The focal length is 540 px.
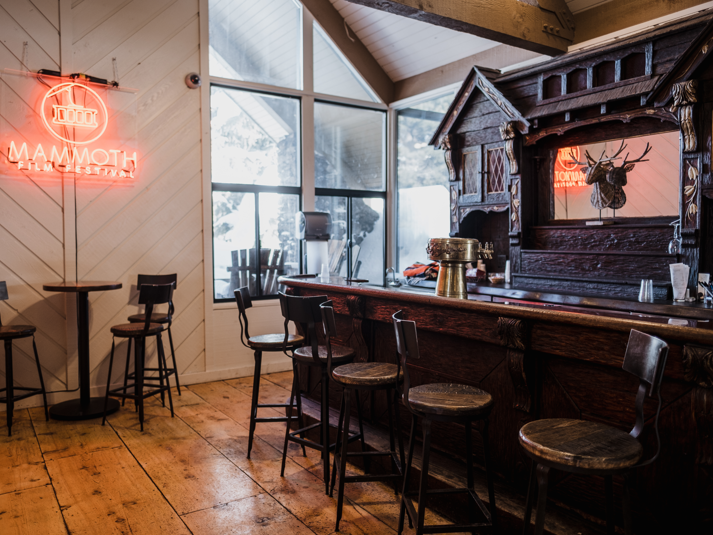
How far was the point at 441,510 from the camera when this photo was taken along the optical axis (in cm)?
265

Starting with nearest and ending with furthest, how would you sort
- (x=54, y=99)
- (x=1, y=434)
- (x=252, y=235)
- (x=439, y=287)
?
(x=439, y=287) < (x=1, y=434) < (x=54, y=99) < (x=252, y=235)

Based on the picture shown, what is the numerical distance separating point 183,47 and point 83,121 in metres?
1.23

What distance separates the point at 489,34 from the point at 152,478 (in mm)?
3986

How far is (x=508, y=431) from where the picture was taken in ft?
8.50

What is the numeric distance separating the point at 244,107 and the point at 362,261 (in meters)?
2.28

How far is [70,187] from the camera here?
4.65m

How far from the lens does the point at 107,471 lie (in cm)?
321

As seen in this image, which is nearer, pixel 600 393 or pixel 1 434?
pixel 600 393

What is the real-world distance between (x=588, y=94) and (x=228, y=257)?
361 cm

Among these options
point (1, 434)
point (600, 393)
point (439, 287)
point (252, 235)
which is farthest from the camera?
point (252, 235)

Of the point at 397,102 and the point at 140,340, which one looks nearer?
the point at 140,340

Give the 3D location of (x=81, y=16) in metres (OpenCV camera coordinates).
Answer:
(-2.41, -2.20, 4.65)

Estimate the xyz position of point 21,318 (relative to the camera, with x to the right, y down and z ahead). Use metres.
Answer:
(-2.83, 0.43, 4.47)

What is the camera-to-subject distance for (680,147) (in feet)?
12.0

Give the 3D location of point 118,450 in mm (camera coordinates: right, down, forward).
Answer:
(-1583, 1221, 3539)

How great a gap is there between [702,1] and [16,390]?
607 cm

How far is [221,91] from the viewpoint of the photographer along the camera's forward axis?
546cm

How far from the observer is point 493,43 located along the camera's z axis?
17.8 ft

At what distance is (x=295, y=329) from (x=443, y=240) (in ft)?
7.95

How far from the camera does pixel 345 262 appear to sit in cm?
651

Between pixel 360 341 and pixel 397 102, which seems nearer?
pixel 360 341

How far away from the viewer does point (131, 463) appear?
3338mm
